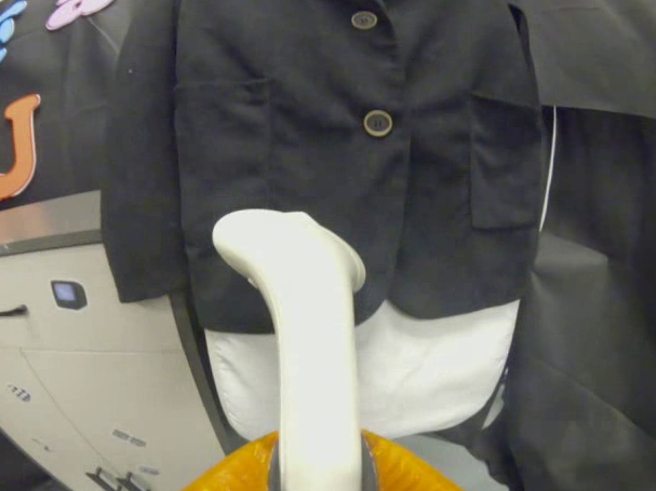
In camera coordinates, the point at 229,73 has a depth of 24.6 centimeters.
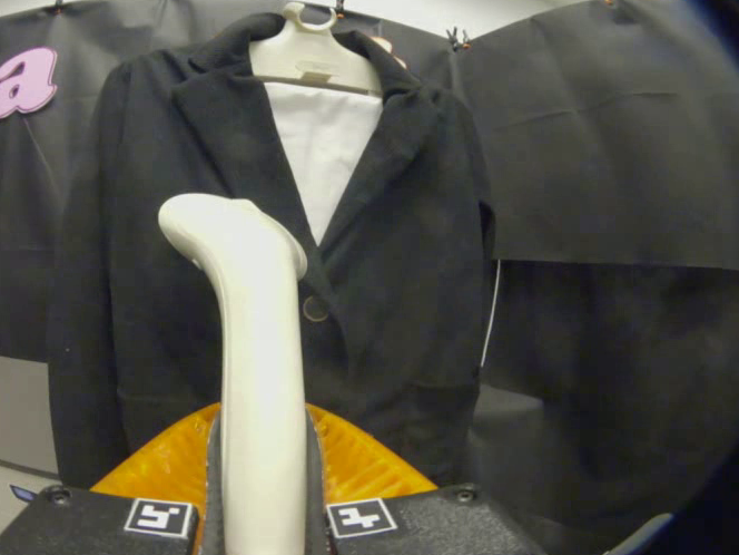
In camera coordinates, the steamer at 259,382 has a depth of 11.0 centimeters.
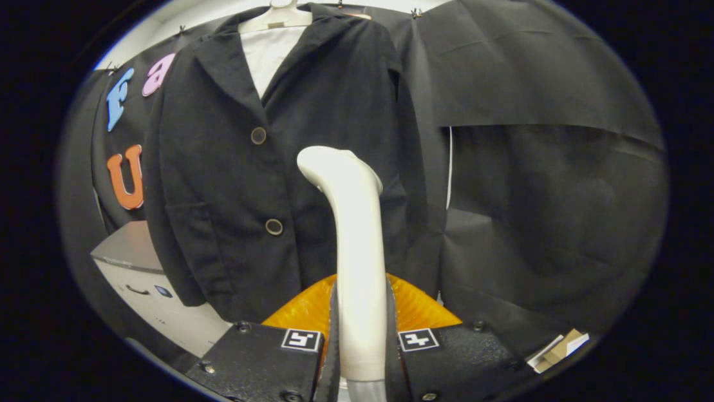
In camera coordinates, the point at 191,188 has a depth of 20.3 centimeters.
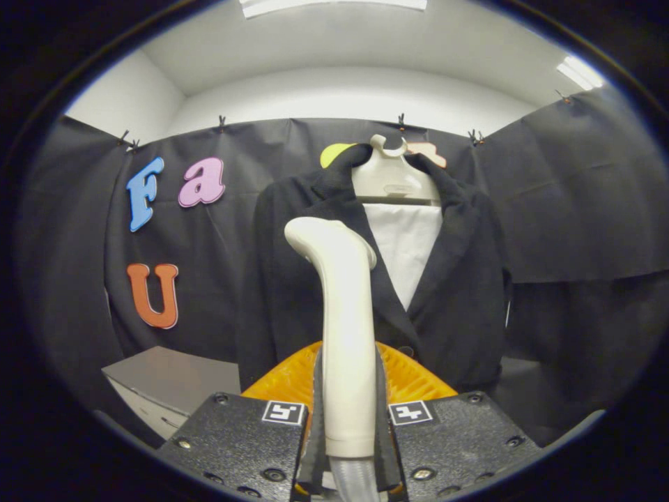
In camera coordinates, the point at 276,139 has a depth of 75.9 centimeters.
